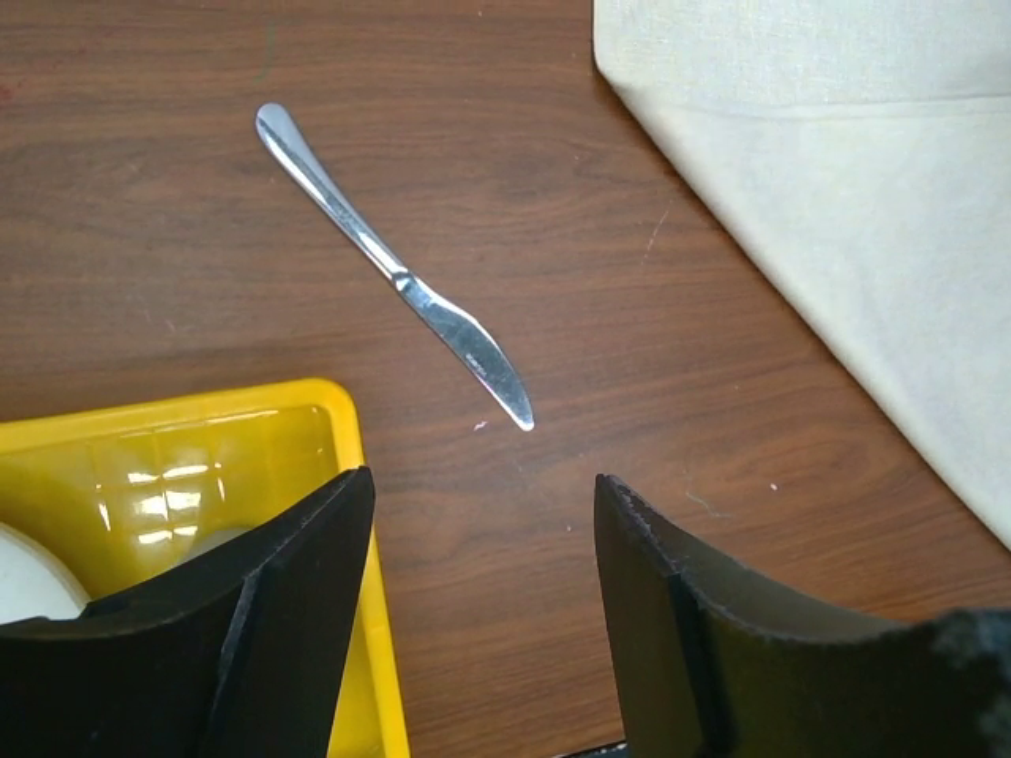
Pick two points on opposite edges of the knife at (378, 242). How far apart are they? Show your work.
Physical size ≈ 22.0 cm
Opposite edges: (258, 110), (531, 411)
Size in the image = sqrt((531 - 258)^2 + (411 - 110)^2) = 406 px
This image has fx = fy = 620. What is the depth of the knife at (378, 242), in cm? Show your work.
Depth = focal length * physical size / size in the image = 620 * 22.0 / 406 = 33.6 cm
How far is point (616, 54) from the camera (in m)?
0.363
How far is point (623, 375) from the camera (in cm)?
38.6
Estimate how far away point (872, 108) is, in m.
0.414
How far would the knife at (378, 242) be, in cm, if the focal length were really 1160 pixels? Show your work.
Depth = focal length * physical size / size in the image = 1160 * 22.0 / 406 = 62.9 cm
